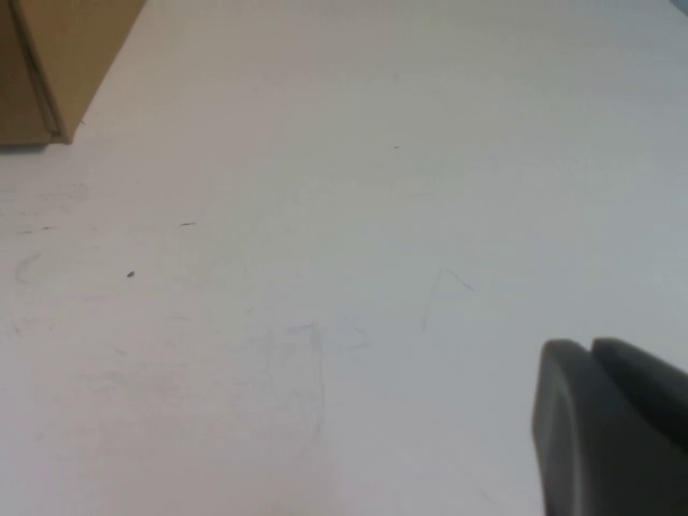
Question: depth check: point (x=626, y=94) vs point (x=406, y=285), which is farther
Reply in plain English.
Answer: Farther: point (x=626, y=94)

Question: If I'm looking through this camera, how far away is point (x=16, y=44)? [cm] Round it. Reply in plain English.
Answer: Around 39 cm.

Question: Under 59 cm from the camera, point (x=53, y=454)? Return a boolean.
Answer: true

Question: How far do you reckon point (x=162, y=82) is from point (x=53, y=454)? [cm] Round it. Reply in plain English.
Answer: It's about 34 cm.

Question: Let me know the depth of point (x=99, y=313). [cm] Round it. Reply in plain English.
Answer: I'd say 32 cm.

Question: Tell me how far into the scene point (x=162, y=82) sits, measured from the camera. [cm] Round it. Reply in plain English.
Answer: Close to 52 cm.

